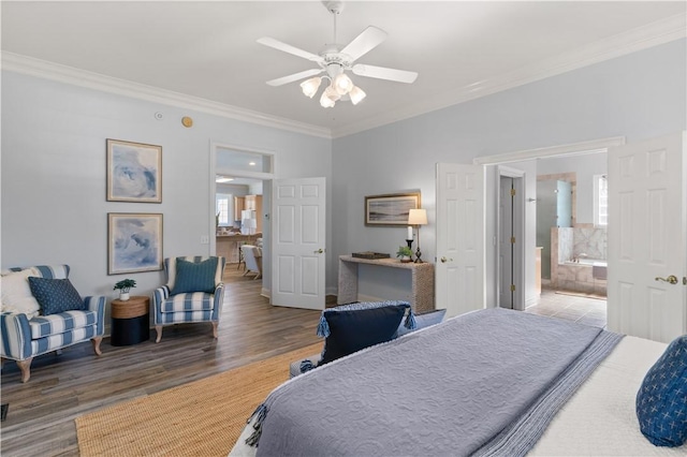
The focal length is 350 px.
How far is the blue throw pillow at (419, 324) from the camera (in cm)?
222.1
